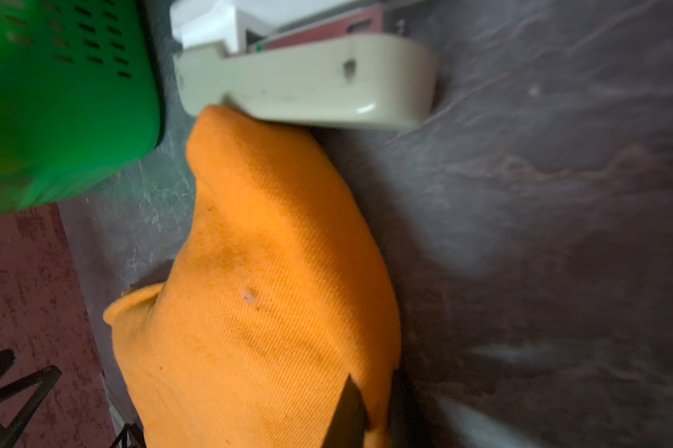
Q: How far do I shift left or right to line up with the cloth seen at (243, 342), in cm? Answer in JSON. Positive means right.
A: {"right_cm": -5.9}
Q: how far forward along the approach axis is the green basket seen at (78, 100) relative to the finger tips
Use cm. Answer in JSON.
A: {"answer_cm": 9.4}
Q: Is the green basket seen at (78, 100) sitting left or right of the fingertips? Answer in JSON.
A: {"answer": "left"}
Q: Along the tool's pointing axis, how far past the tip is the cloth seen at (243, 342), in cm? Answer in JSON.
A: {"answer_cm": 2.2}
